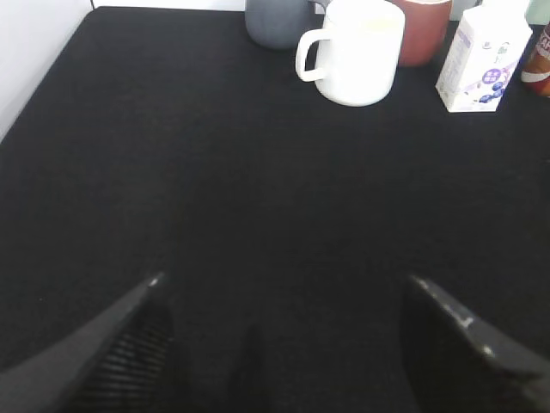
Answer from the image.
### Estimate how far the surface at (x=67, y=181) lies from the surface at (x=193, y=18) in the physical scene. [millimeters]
317 millimeters

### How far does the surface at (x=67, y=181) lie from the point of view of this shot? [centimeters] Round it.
38 centimeters

